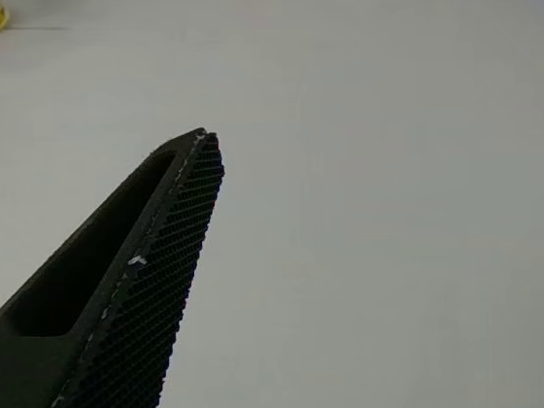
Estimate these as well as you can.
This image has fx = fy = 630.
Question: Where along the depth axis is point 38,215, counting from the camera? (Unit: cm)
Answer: 33.9 centimetres from the camera.

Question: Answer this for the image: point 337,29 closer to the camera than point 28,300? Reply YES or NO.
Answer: NO.

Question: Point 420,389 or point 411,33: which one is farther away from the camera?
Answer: Point 411,33 is more distant.

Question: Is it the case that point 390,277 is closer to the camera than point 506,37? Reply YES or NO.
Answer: YES.

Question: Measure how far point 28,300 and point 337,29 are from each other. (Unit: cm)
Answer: It's about 39.0 centimetres.

